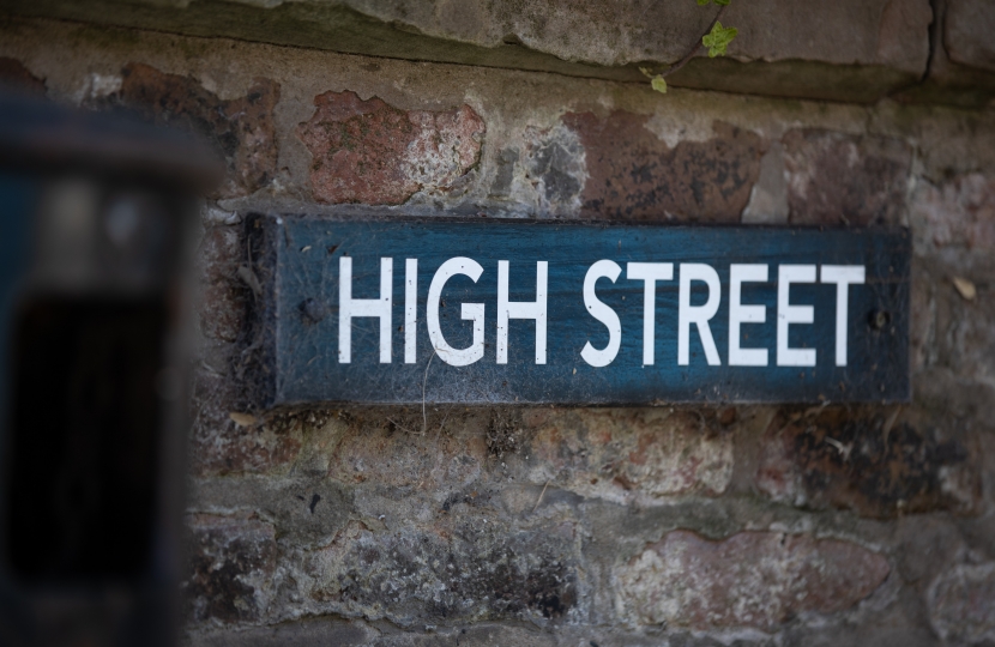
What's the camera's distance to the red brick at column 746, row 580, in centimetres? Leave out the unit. 82
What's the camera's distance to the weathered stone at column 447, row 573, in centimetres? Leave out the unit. 78
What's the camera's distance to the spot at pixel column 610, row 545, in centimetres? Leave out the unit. 80
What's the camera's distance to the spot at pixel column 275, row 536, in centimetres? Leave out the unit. 76
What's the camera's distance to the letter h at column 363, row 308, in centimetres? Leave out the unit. 73
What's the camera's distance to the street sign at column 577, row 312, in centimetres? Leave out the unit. 76
